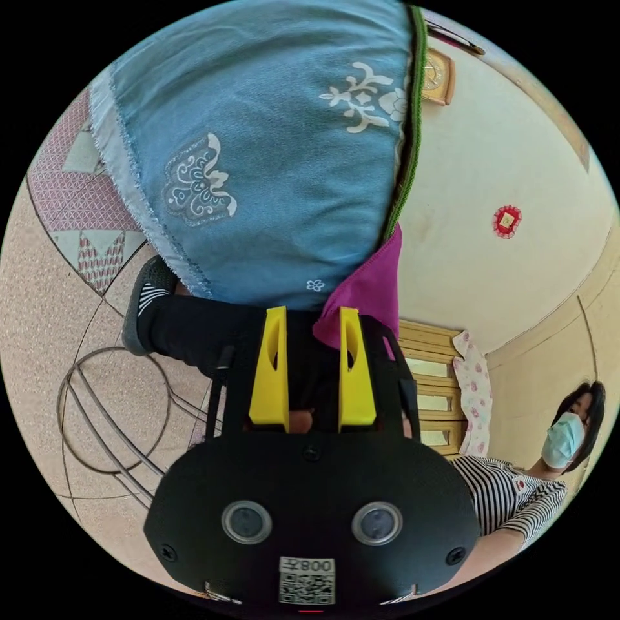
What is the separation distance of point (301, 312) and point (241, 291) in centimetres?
14.5

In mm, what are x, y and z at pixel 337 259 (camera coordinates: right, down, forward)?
(41, -97, 305)

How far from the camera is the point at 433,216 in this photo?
3.581ft

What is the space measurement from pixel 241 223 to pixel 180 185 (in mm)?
133

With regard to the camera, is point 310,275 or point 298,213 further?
point 310,275

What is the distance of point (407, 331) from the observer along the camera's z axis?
207.0cm

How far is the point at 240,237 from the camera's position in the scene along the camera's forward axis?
0.935 ft

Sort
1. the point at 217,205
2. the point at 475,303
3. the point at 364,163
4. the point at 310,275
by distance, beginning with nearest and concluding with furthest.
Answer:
the point at 364,163
the point at 217,205
the point at 310,275
the point at 475,303

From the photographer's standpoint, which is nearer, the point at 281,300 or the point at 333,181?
the point at 333,181

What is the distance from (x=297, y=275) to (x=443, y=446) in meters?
2.34

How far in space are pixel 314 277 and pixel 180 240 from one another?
11.58 inches

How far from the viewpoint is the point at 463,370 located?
1763 millimetres

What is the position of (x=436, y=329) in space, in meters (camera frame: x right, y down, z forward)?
(1.615, 0.171, 2.085)

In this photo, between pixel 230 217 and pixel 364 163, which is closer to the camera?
pixel 364 163

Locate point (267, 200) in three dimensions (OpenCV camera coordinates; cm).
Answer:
(-6.8, -16.9, 23.1)

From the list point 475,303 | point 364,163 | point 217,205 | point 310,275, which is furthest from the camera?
point 475,303

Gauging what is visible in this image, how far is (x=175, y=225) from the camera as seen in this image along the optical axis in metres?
0.27

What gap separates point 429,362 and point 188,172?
2441 mm

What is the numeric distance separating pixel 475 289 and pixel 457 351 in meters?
0.87

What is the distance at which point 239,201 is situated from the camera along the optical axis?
233 mm

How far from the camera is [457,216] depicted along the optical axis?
1011mm

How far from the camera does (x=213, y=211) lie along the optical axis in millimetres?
247

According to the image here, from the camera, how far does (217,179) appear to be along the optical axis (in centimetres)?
20.3
